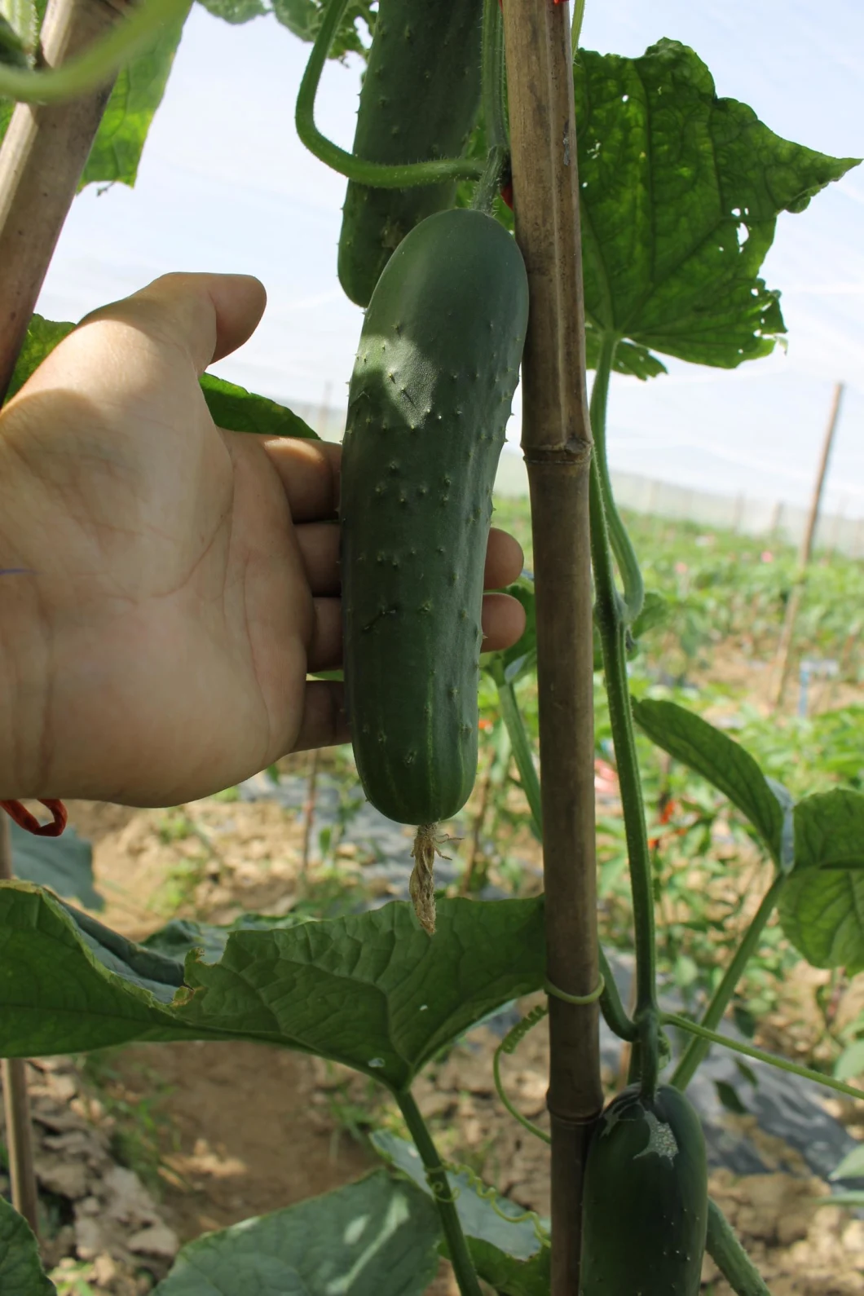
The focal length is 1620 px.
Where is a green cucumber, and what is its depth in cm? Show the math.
Position in the image: (424, 509)
Edge pixels: (429, 883), (455, 209)
Size in the image = √((455 − 429)² + (883 − 209)²) = 675 px
Actual size ≈ 18.9 cm
Depth = focal length × actual size / size in the image = 1620 × 18.9 / 675 = 45.4 cm
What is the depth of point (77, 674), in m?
0.472
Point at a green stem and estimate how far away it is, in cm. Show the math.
Position in the image: (622, 748)
Edge pixels: (595, 456), (653, 1012)
Size in the image = √((653 − 595)² + (1012 − 456)²) = 559 px
Actual size ≈ 17.7 cm
Depth = focal length × actual size / size in the image = 1620 × 17.7 / 559 = 51.3 cm
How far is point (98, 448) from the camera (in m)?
0.480
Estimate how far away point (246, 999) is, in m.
0.510
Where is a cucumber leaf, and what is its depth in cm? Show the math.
Position in the image: (372, 983)
Edge pixels: (178, 1011), (543, 957)
Size in the image = √((543 − 178)² + (1011 − 957)²) = 369 px
Actual size ≈ 11.9 cm
Depth = focal length × actual size / size in the image = 1620 × 11.9 / 369 = 52.2 cm
